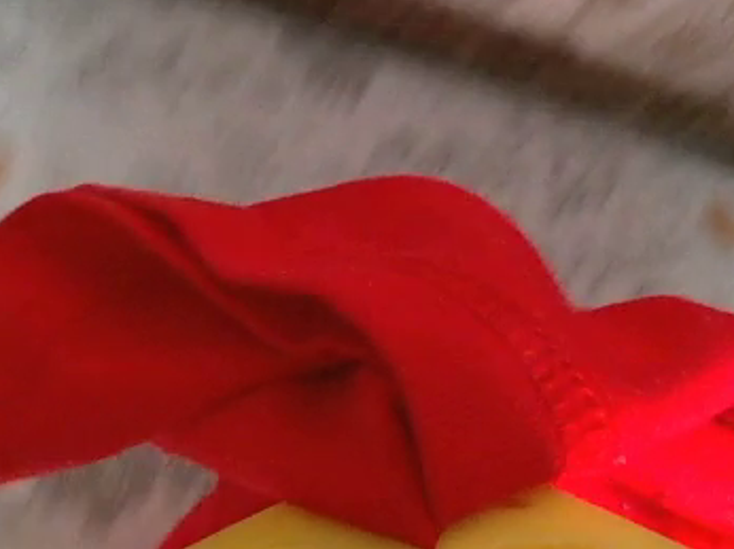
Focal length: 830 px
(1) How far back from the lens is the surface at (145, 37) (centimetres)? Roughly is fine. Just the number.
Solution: 38
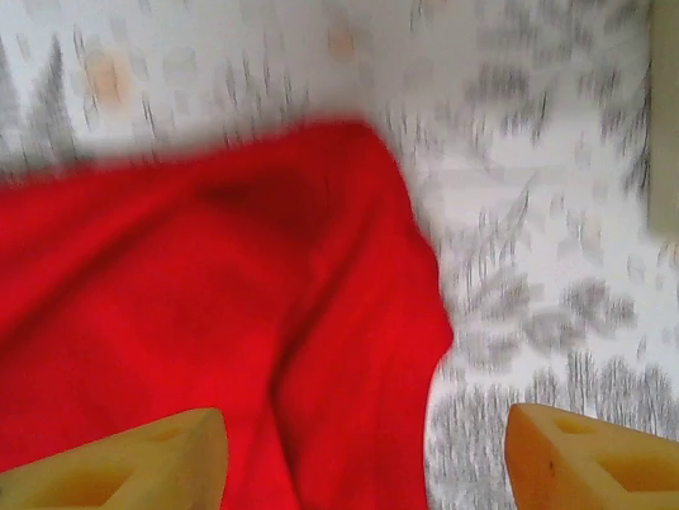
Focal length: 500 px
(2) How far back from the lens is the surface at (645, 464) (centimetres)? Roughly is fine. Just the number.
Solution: 7
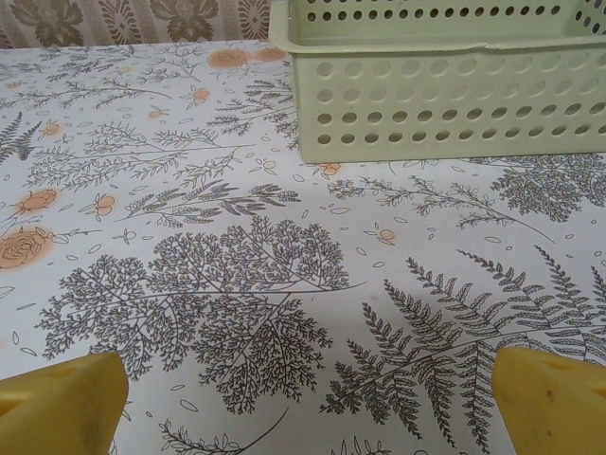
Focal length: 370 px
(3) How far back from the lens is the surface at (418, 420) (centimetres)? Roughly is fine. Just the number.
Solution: 15
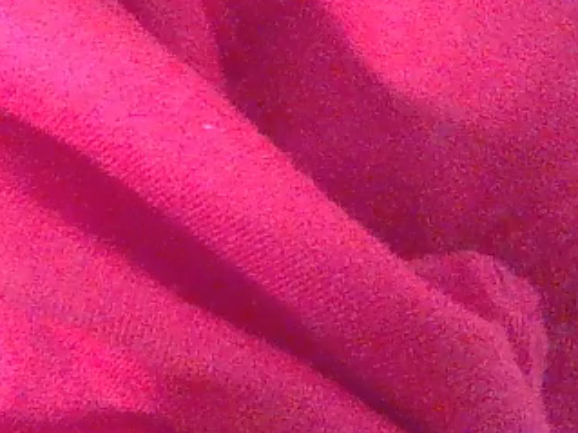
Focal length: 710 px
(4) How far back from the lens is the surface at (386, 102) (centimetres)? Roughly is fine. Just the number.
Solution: 10
